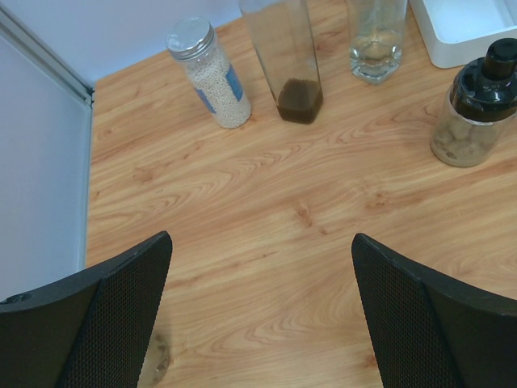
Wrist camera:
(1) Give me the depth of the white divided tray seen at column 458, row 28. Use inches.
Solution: 17.0
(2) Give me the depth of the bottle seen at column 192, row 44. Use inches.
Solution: 13.8
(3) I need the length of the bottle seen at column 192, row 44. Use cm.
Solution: 15.5
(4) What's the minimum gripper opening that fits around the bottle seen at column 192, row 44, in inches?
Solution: 2.2
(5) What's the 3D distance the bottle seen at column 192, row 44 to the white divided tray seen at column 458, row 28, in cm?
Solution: 36.4
